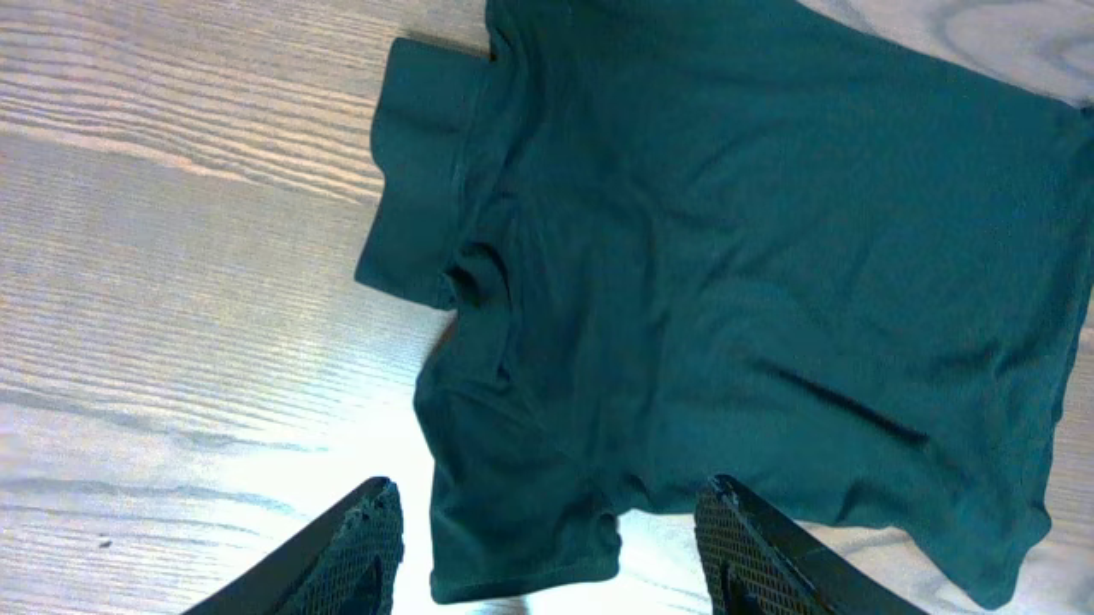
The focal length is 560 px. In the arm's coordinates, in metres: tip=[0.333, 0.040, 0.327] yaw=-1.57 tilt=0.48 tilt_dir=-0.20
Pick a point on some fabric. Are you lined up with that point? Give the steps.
Fabric: at (739, 216)
Where the gripper would land: (502, 359)
Error right in the image ≈ 0.188 m
Error up in the image ≈ 0.116 m
Image right, in the arm's axes = (cos(yaw), sin(yaw)) = (cos(-1.57), sin(-1.57)) = (0.001, -1.000)
Image up, in the arm's axes = (-sin(yaw), cos(yaw)) = (1.000, 0.001)
Move = error right × image right + error up × image up = 0.188 × (0.001, -1.000) + 0.116 × (1.000, 0.001) = (0.116, -0.188) m
New position = tip + move = (0.333, 0.040) + (0.116, -0.188) = (0.449, -0.148) m
Length of the move = √(0.116² + (-0.188)²) = 0.221 m
Lined up (within 0.02 m)? 0.221 ≥ 0.02, so no
